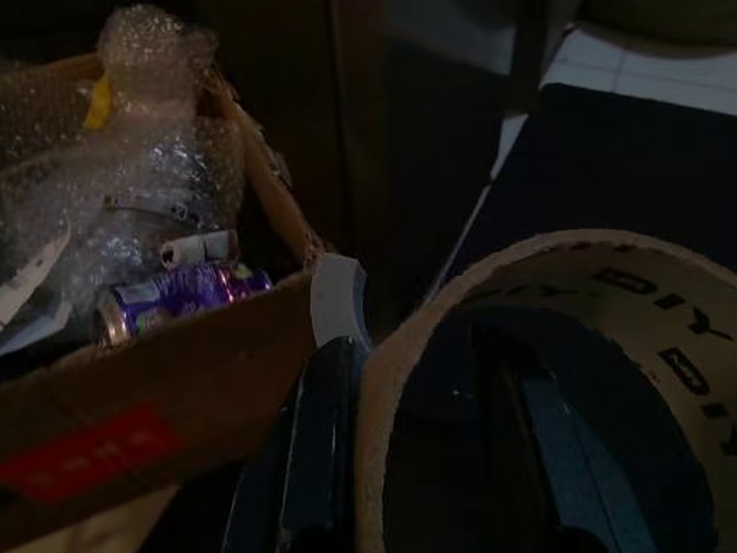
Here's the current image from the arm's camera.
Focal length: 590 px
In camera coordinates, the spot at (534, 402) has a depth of 8.0 cm.
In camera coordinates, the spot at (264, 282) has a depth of 36.5 cm.
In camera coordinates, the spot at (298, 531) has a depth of 6.6 cm.
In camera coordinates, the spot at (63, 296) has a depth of 35.5 cm.
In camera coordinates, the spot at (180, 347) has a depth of 31.0 cm.
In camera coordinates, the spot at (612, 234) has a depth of 9.4 cm.
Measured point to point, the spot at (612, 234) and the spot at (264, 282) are 29.0 cm apart.
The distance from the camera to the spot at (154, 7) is 46.7 cm.
